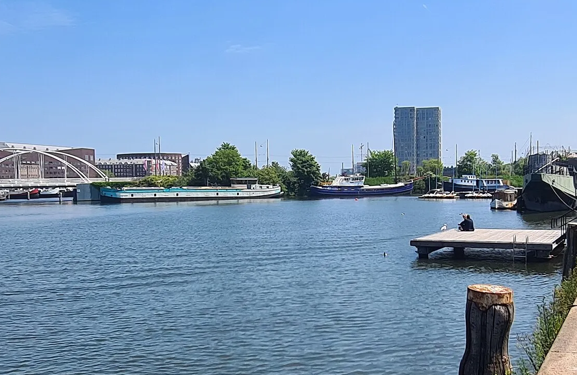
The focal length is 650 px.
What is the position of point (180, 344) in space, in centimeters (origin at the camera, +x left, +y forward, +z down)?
(255, 1562, 376)

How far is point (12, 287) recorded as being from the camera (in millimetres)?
25641

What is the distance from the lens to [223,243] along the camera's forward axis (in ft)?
142

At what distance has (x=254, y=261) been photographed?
107 ft

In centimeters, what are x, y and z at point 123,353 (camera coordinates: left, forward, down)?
(375, 1507, 380)

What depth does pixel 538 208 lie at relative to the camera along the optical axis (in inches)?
2514

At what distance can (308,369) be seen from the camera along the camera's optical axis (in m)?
13.0

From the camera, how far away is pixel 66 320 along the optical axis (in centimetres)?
1904

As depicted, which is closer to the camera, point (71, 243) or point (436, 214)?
point (71, 243)

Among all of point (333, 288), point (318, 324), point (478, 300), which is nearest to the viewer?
point (478, 300)

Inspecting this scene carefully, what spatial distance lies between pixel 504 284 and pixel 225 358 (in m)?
12.8

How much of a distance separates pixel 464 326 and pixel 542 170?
58.5 metres

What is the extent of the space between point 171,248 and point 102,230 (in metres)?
21.0

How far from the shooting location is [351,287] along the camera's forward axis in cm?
2319

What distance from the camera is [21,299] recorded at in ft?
75.5

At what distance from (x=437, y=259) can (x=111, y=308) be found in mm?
16033

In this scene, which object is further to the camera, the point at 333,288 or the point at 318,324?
the point at 333,288

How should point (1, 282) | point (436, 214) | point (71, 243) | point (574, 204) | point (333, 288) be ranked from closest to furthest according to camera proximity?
point (333, 288), point (1, 282), point (71, 243), point (574, 204), point (436, 214)

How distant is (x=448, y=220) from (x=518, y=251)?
113ft

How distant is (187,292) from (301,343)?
30.0ft

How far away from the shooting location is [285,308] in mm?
19662

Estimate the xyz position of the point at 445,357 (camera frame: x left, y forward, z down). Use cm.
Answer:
(-329, 1335, 357)

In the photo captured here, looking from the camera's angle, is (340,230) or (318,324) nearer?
(318,324)
